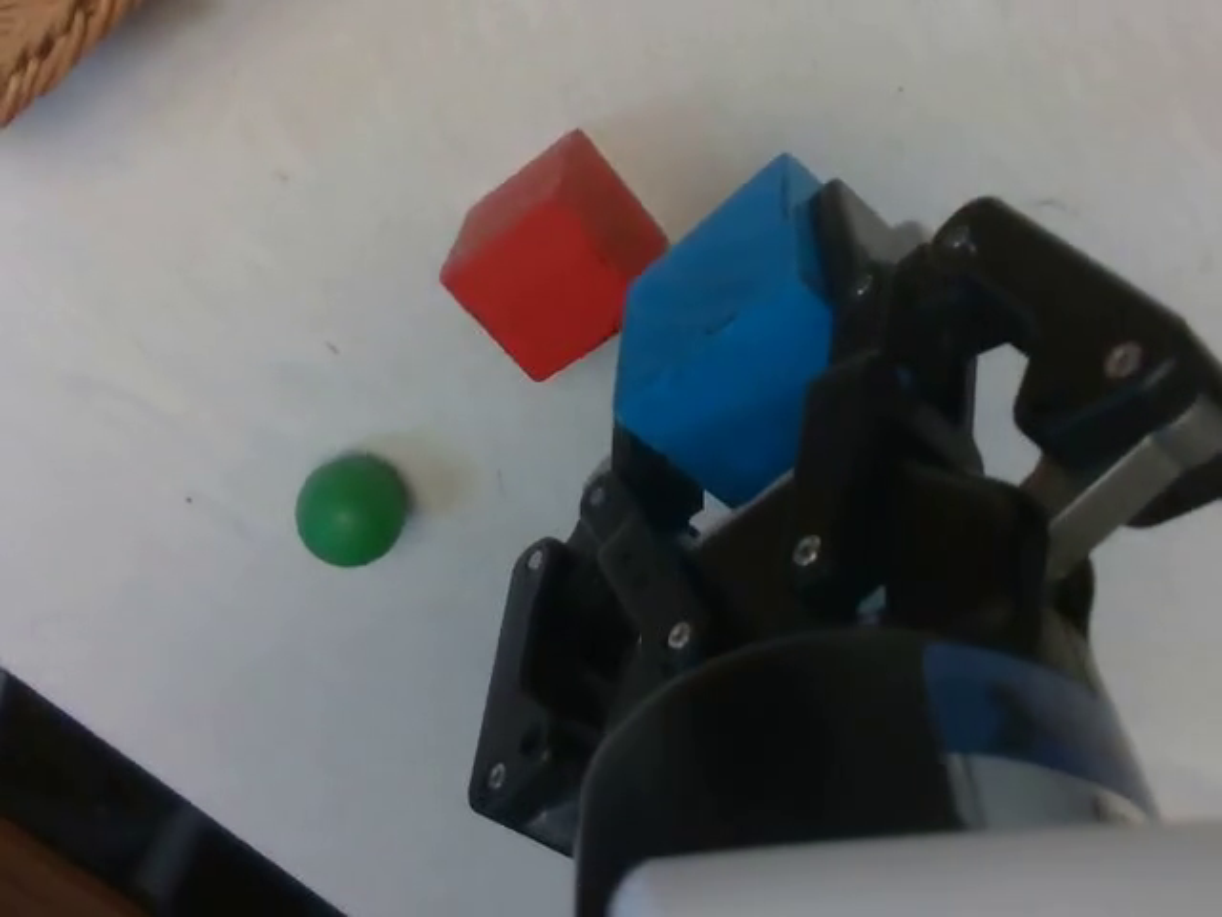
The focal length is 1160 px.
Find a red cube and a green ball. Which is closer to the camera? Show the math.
Red cube: pixel (552, 253), depth ≈ 34.8 cm
Green ball: pixel (350, 511), depth ≈ 44.4 cm
Compare the depths: 34.8 < 44.4
Closer to the camera: red cube
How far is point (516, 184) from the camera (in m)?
0.375
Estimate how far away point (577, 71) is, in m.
0.363
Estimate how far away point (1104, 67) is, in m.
0.344
